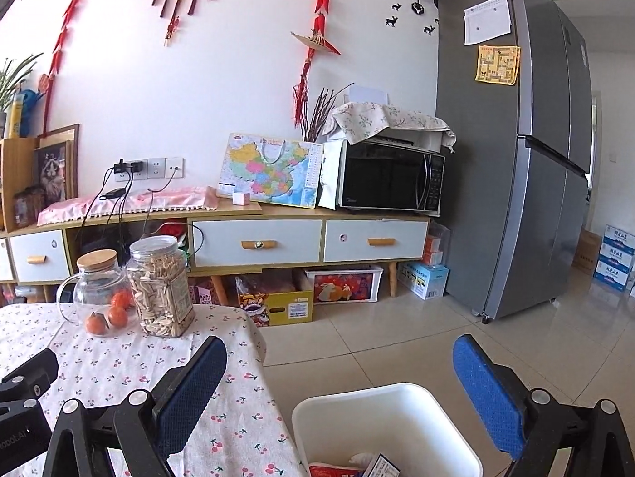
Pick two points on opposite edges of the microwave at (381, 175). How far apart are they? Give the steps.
Physical span ≈ 26.5 cm
Opposite edges: (379, 210), (384, 140)
Span in the image = √((384 − 379)² + (210 − 140)²) = 70 px
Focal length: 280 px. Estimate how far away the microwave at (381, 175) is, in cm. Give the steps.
Depth = focal length × physical span ÷ span in the image = 280 × 26.5 ÷ 70 = 106.0 cm
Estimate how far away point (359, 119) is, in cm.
88.8
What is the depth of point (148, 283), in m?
0.352
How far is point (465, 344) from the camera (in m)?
0.099
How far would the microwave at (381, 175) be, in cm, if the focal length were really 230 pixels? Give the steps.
Depth = focal length × physical span ÷ span in the image = 230 × 26.5 ÷ 70 = 87.1 cm
